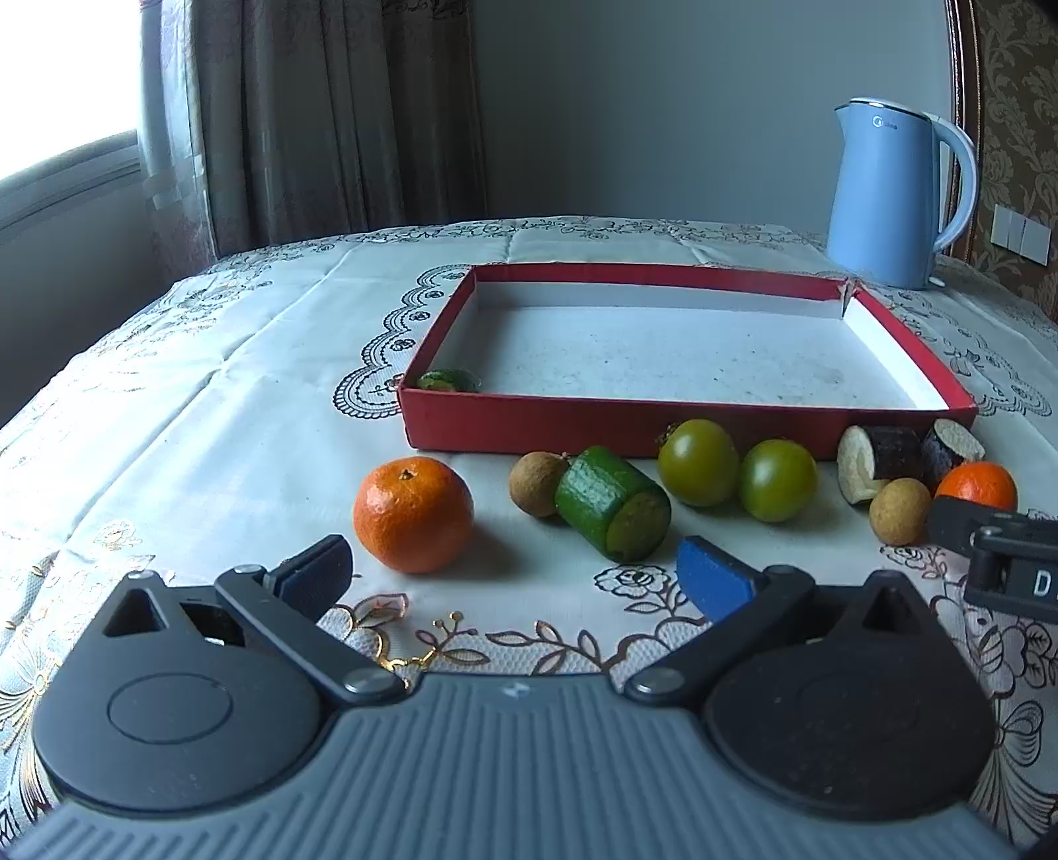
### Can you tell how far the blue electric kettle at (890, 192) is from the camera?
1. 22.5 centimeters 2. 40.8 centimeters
2.

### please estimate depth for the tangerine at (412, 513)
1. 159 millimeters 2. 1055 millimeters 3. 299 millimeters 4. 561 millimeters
1.

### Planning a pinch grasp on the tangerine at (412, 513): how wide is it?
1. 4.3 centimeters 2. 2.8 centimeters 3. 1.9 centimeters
1.

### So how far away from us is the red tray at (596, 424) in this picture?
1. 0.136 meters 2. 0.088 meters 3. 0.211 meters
3.

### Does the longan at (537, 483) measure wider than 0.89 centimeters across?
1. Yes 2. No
1.

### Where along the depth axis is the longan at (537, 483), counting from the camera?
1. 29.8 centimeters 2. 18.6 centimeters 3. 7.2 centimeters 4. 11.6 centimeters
2.

